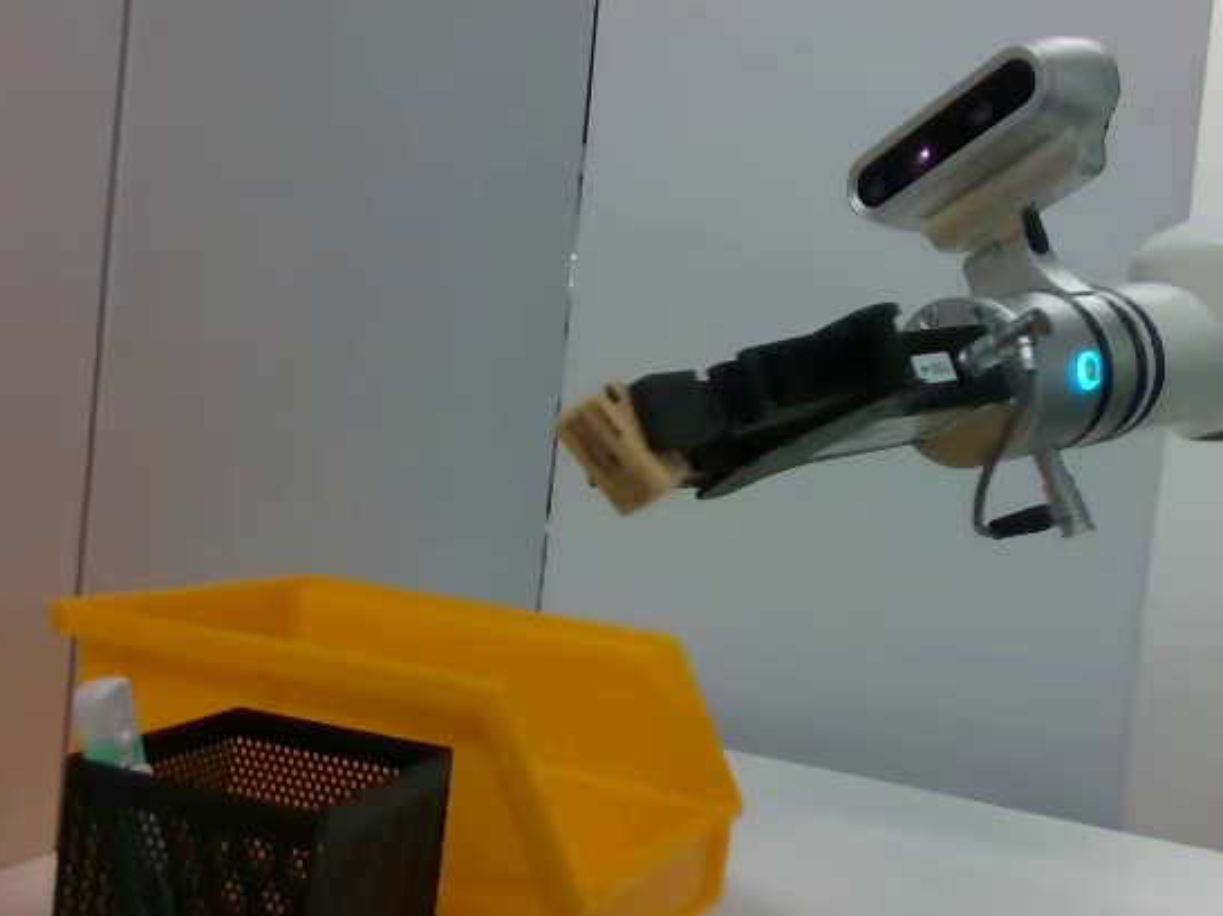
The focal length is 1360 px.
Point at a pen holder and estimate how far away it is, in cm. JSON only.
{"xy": [245, 879], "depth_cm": 32.1}
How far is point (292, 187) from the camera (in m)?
0.674
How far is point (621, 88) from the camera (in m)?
0.942
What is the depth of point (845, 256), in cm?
91.6
